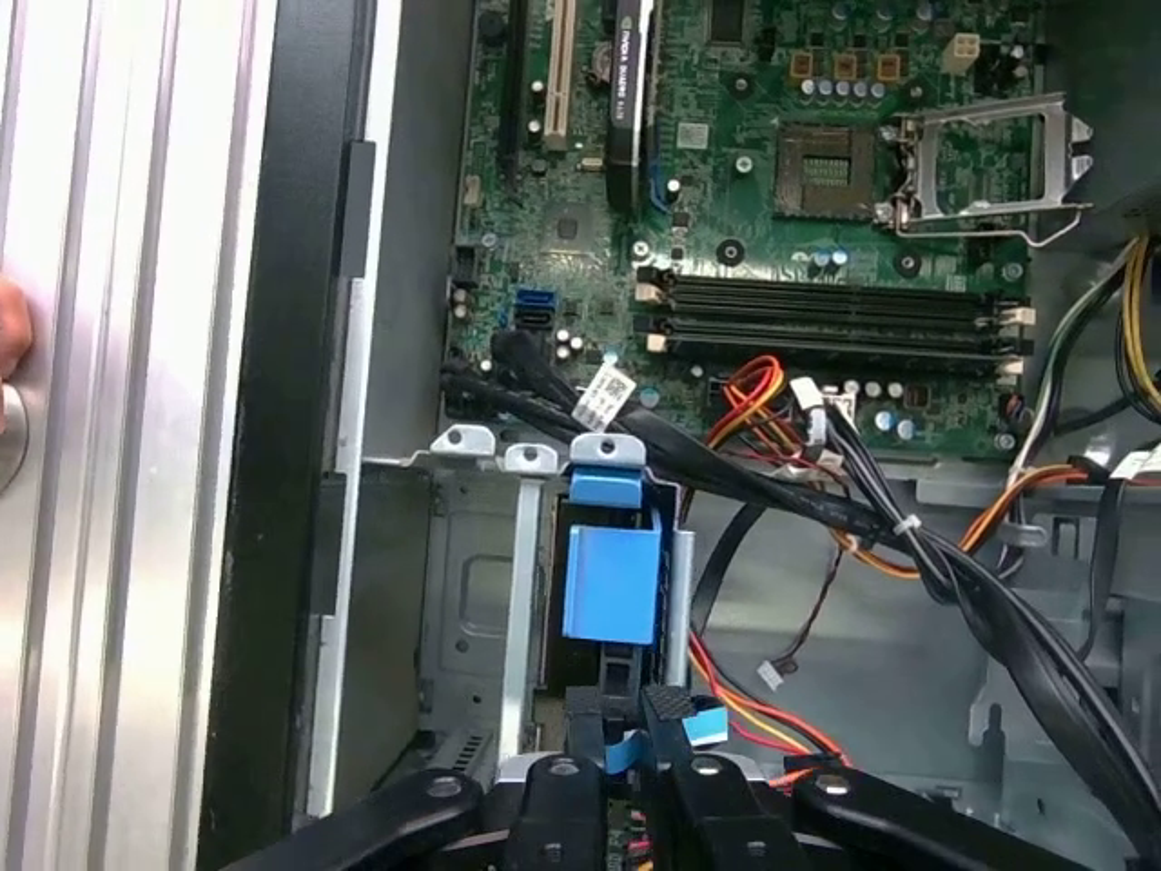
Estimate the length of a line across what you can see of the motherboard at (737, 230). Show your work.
Physical size: about 23.6 cm
Opposite edges: (458, 230), (1020, 230)
Size in pixels = 1020 - 458 = 562 px
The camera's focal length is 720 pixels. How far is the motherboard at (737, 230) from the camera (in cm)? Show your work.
Depth = focal length * physical size / size in pixels = 720 * 23.6 / 562 = 30.2 cm
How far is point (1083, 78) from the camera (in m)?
0.283
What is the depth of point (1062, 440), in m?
0.306
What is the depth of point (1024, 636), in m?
0.209
